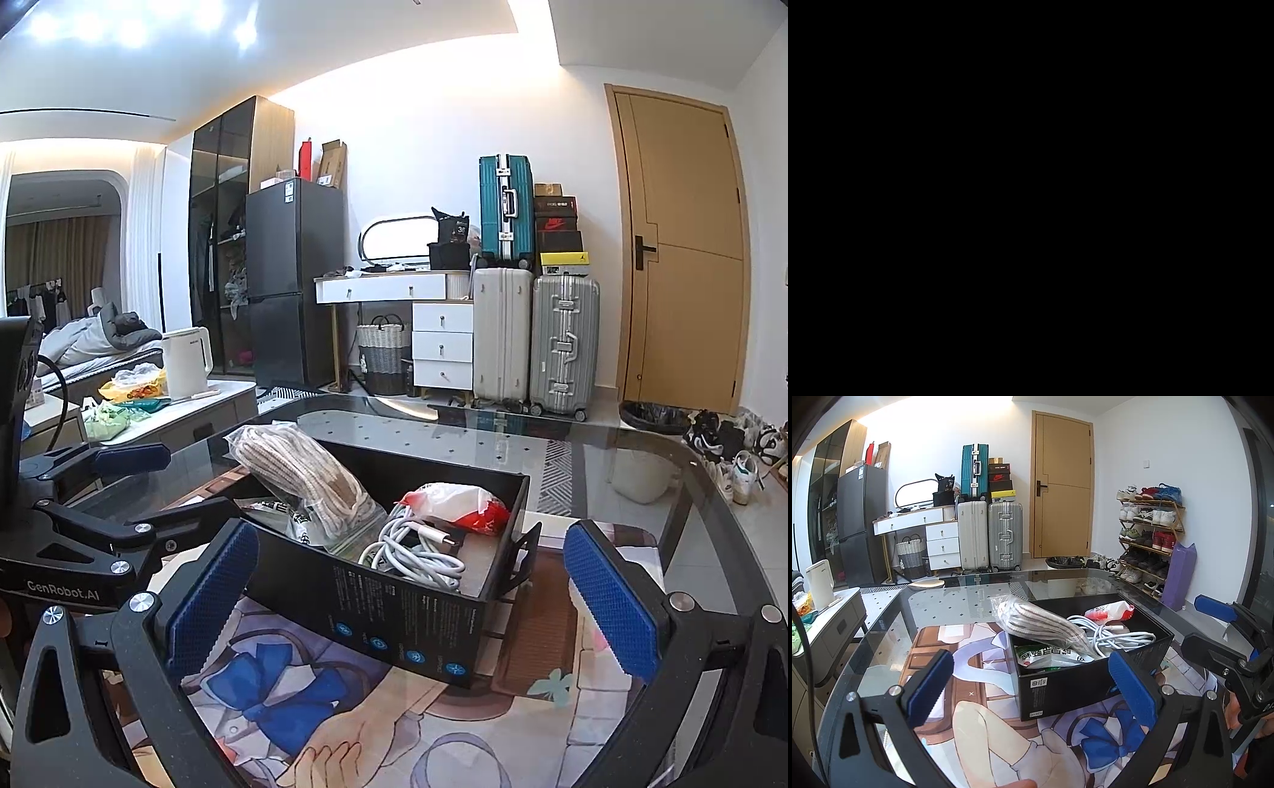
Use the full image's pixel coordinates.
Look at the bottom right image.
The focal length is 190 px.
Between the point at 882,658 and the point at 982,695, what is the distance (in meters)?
0.184

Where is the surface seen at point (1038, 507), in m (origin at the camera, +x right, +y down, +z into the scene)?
(0.080, -1.159, 2.236)

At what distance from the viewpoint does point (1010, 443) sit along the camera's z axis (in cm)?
173.1

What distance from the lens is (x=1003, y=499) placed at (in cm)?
173.3

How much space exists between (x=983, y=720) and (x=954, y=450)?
2.512 meters

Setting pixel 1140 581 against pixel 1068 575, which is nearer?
pixel 1068 575

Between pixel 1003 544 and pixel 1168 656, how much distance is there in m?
1.786

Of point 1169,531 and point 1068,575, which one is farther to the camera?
point 1169,531

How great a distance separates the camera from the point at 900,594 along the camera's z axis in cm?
42.5

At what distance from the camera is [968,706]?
165 mm

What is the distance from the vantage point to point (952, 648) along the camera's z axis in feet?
0.814

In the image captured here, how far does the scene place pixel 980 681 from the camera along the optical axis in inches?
7.88

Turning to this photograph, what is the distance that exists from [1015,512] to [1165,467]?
5.336ft

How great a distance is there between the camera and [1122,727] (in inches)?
5.43

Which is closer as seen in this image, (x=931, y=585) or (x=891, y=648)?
(x=891, y=648)

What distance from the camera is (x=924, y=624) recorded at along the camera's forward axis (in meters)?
0.317

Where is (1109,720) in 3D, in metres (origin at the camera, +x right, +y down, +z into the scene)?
(0.080, 0.130, 0.149)
